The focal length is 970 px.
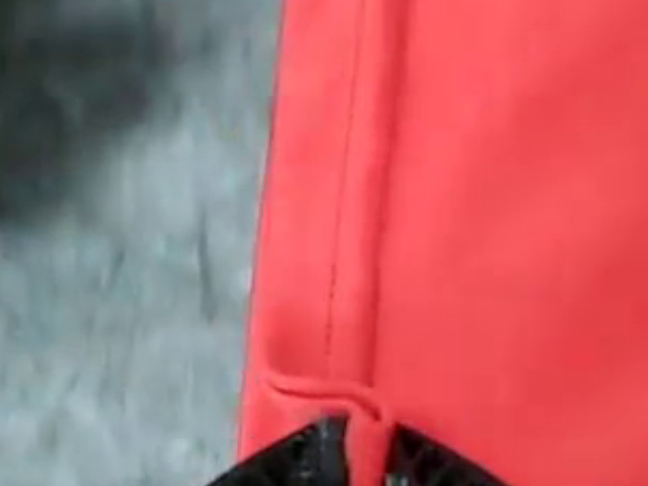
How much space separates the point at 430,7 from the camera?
0.530 feet

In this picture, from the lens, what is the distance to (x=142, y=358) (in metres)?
0.172

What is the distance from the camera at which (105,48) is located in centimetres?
16.8

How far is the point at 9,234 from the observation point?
0.172 meters

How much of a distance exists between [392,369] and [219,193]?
0.042 metres

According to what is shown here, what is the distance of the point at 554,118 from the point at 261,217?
0.168 feet

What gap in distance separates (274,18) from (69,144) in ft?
0.133

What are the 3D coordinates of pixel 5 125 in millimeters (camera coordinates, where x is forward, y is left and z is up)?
(170, 53, 20)

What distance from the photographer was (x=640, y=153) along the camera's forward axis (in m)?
0.158

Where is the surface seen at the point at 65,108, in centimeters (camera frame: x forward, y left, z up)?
(16.9, 4.3, 2.2)

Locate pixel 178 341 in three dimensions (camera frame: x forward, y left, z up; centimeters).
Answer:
(17.1, 2.5, -1.7)

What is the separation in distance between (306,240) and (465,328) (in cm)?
3.0

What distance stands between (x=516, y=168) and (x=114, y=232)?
69mm

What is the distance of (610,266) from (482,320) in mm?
23

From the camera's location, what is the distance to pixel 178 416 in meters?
0.172

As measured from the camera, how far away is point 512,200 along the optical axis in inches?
6.25

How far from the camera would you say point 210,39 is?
167 millimetres

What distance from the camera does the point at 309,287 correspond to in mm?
160
